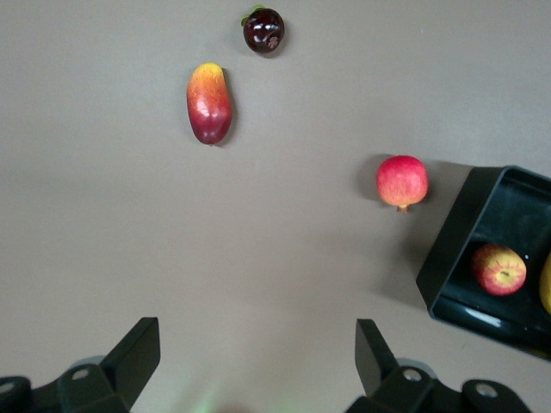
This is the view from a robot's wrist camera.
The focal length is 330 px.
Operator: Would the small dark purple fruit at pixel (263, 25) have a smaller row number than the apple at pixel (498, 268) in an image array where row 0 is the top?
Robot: yes
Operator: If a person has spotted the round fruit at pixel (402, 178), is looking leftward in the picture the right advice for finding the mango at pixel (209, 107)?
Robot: yes
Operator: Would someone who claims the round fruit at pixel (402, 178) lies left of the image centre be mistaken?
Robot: yes
